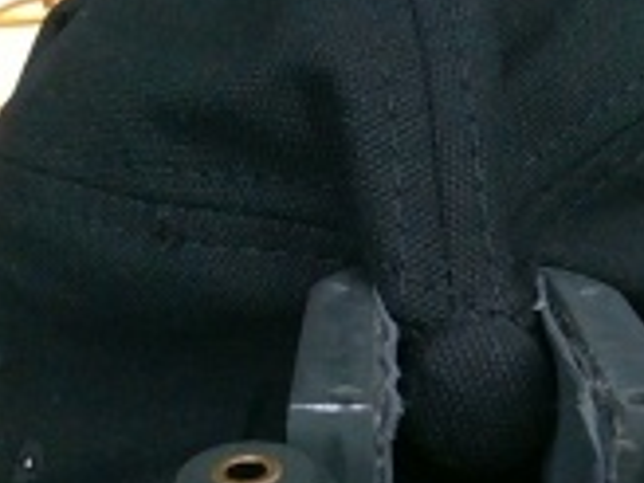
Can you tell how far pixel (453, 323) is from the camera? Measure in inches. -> 3.6 inches
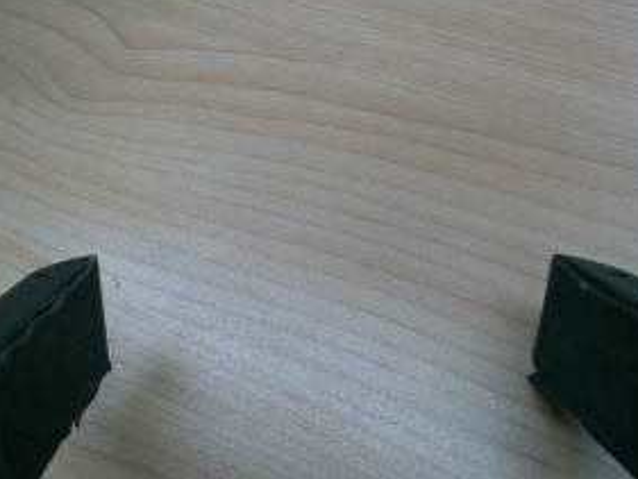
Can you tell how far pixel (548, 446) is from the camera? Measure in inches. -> 3.8 inches
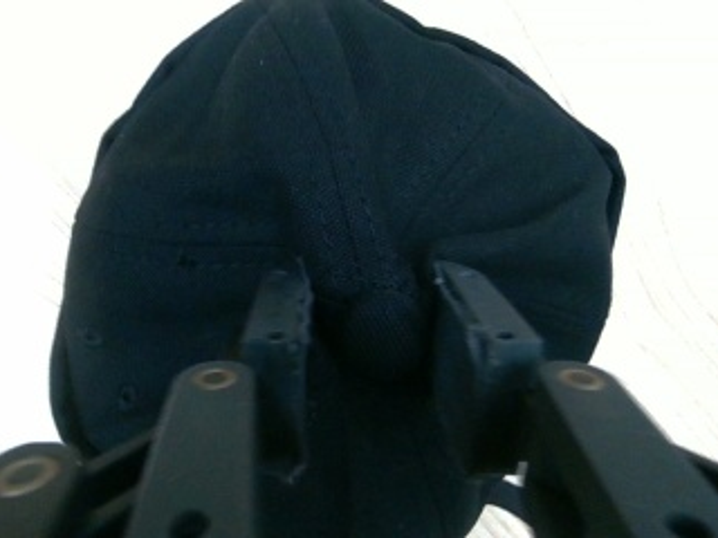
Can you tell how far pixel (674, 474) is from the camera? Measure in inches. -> 2.1 inches
